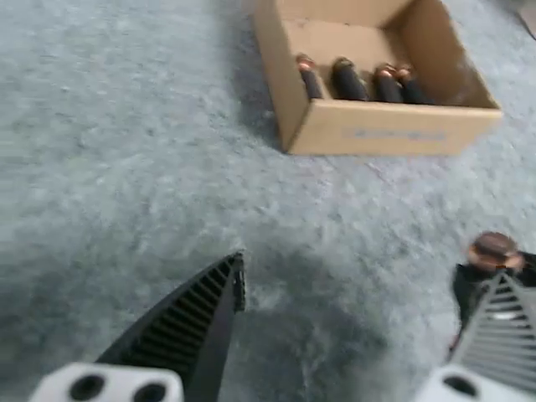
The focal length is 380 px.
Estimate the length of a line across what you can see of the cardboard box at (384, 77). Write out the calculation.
Physical span: about 16.4 cm
Edges: (266, 77), (480, 77)
Span in the image = 480 - 266 = 214 px
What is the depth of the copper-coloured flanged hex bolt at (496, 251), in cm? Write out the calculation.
Physical span: about 1.5 cm
Edges: (496, 232), (496, 270)
Span in the image = 270 - 232 = 38 px
Depth = focal length * physical span / span in the image = 380 * 1.5 / 38 = 15.0 cm
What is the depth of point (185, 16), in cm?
31.6
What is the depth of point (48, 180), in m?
0.217
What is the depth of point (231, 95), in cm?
28.5
